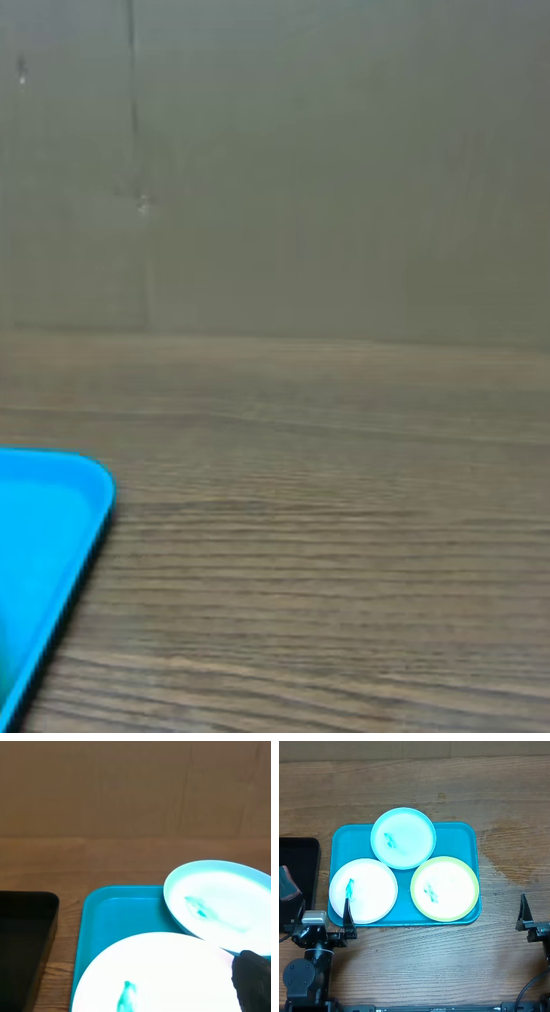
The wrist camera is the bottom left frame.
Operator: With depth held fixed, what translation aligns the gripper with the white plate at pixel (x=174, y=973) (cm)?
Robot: right 7.0, down 15.1
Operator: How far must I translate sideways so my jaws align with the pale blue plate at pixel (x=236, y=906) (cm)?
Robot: right 18.3
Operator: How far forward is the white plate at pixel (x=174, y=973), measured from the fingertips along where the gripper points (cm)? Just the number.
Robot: 13.1
